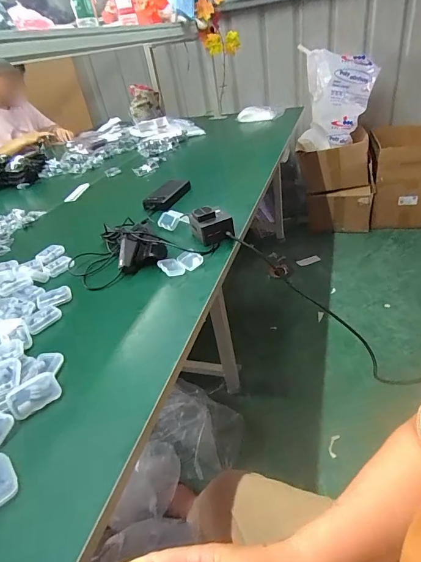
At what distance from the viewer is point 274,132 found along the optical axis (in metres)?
1.56

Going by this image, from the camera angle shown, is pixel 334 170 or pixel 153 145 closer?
pixel 153 145

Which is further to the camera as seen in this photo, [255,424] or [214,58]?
[214,58]

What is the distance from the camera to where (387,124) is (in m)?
1.92

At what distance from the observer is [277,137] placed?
159.4 centimetres

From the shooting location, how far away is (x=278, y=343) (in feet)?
4.68

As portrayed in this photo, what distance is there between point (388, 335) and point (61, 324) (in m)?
1.22

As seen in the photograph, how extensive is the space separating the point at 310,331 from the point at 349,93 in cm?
127.6

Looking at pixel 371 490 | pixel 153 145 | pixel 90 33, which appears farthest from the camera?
pixel 153 145

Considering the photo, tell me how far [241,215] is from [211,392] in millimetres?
991

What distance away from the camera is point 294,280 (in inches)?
68.58

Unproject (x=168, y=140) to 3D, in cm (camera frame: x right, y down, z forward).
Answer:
(-16.2, -55.9, 137.8)

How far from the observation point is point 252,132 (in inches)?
59.25

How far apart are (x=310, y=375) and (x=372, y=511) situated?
1.02 metres

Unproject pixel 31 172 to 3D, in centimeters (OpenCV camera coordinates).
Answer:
(-61.2, -37.4, 123.5)

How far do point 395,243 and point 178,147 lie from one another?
4.085ft

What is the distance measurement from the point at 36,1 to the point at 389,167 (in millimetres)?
2335

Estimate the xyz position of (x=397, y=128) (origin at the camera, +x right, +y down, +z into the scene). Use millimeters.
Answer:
(1095, -890, 1921)

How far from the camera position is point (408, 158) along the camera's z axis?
174.1 centimetres

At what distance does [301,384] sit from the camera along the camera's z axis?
127.3 centimetres

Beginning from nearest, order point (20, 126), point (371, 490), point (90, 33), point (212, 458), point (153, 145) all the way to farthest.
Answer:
point (371, 490) → point (90, 33) → point (212, 458) → point (153, 145) → point (20, 126)

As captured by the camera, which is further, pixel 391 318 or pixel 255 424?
pixel 391 318

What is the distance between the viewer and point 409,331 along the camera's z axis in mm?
1332
